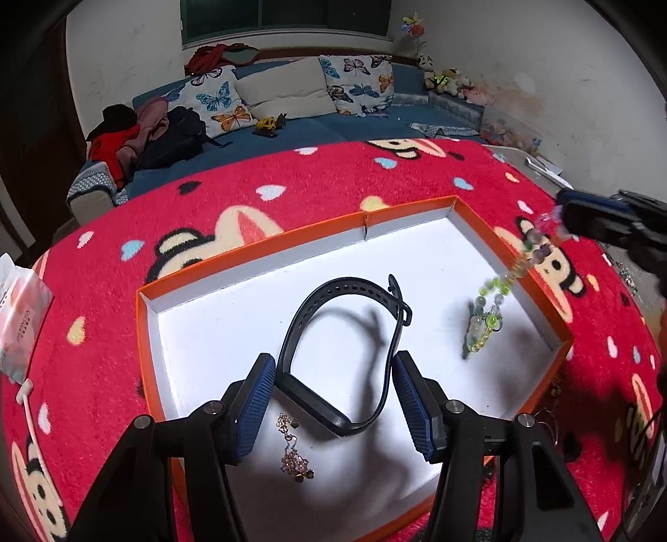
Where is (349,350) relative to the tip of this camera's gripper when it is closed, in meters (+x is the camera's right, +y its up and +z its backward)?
(0.010, -0.005, -0.034)

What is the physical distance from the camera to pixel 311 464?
0.400 ft

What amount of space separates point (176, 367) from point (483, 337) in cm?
21.7

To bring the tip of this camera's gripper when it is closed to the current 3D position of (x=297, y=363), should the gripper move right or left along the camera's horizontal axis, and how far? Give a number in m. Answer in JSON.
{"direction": "left", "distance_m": 0.023}

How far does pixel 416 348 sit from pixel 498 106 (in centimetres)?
226.8

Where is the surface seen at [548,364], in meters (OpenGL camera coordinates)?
(0.194, -0.067, -0.164)

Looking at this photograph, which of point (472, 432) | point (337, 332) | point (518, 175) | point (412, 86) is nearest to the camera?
point (472, 432)

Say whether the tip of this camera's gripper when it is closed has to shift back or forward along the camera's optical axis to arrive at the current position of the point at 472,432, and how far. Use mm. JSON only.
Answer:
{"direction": "back", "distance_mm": 70}

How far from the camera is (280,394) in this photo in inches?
5.68

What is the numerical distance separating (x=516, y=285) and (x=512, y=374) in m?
0.090

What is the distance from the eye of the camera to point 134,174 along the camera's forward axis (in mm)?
833

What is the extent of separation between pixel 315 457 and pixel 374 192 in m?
0.257

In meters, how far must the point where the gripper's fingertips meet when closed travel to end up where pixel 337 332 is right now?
0.041

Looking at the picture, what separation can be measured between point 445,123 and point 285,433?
2.008m

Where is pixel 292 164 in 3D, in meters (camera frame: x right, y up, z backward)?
(-0.054, 0.159, -0.296)

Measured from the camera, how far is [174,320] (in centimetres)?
16.1

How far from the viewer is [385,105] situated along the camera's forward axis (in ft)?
5.024

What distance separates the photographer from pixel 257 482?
4.39 inches

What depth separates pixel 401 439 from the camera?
5.28 inches

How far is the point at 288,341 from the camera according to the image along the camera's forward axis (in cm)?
13.8

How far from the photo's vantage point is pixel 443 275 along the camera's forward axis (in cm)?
20.9

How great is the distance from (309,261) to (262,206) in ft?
0.303

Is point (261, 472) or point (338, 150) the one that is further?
point (338, 150)

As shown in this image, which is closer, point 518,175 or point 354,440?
point 354,440

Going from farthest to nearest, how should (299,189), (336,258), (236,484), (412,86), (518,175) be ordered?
1. (412,86)
2. (518,175)
3. (299,189)
4. (336,258)
5. (236,484)

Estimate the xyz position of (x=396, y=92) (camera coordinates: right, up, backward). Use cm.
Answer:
(50.4, 160.9, -158.3)

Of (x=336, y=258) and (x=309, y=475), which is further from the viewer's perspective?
(x=336, y=258)
